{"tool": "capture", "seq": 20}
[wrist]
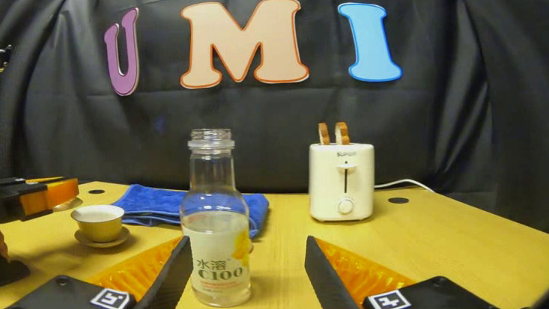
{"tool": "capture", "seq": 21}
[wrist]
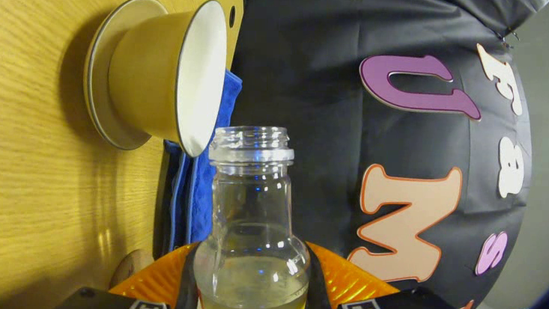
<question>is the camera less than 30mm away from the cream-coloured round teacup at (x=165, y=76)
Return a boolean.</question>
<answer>false</answer>
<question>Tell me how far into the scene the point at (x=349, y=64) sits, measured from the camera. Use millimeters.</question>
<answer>roughly 562mm</answer>
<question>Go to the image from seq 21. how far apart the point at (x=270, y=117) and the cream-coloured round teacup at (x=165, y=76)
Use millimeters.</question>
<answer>roughly 461mm</answer>
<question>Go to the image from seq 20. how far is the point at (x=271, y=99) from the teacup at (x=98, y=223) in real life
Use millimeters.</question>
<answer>roughly 528mm</answer>
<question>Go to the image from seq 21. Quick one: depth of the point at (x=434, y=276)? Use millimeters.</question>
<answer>roughly 490mm</answer>
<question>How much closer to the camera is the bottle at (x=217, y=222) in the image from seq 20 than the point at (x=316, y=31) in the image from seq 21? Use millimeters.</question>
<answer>391mm</answer>
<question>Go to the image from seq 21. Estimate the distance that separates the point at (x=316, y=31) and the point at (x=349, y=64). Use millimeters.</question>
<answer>roughly 143mm</answer>
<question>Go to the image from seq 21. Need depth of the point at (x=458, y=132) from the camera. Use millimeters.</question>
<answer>roughly 535mm</answer>
